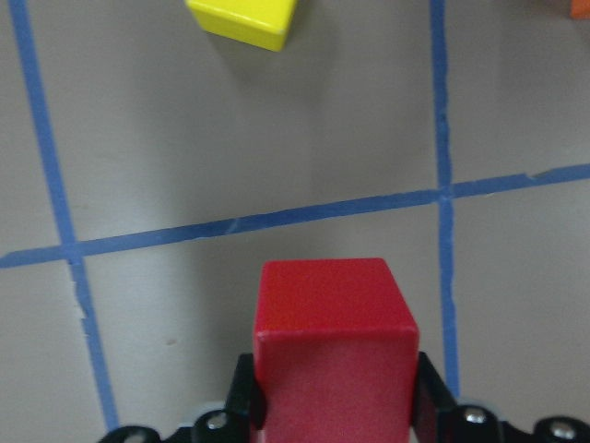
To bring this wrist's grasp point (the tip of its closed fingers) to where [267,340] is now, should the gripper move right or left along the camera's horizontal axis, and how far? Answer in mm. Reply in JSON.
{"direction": "left", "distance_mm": 21}

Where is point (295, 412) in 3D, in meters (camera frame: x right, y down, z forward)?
(-0.001, 0.060, 0.136)

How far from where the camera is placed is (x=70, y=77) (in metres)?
0.254

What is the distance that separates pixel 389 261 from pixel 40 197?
0.226 metres

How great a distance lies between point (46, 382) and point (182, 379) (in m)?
0.091

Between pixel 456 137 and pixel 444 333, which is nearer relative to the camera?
pixel 456 137

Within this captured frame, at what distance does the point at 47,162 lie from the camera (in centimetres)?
26.2

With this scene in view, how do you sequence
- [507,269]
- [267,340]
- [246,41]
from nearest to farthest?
[267,340]
[246,41]
[507,269]

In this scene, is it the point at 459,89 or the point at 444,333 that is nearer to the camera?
the point at 459,89

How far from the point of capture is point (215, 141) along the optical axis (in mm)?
265

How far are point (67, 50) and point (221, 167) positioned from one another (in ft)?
0.367

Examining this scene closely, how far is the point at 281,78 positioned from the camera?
0.260 m

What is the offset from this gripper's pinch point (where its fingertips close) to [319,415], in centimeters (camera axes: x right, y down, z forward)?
(-0.5, 0.4, -2.4)

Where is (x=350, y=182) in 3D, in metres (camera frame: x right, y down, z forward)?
(0.034, -0.026, 0.274)

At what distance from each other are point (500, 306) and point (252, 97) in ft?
0.712

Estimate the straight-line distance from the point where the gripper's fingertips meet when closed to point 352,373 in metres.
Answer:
0.031

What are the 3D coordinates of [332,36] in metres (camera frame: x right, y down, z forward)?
(0.021, -0.112, 0.257)

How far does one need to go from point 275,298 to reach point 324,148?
0.145 m

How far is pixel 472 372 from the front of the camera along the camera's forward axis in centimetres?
30.2

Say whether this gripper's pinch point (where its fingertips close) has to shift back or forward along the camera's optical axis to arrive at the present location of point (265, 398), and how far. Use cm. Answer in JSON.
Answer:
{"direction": "back", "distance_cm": 2.5}

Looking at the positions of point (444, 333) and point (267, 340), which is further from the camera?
point (444, 333)

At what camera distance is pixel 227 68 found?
258 millimetres

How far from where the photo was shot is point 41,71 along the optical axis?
25.3 cm

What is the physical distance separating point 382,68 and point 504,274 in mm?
159

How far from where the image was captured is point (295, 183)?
0.272 metres

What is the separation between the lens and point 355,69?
262 mm

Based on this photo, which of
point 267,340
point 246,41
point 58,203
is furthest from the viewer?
point 58,203
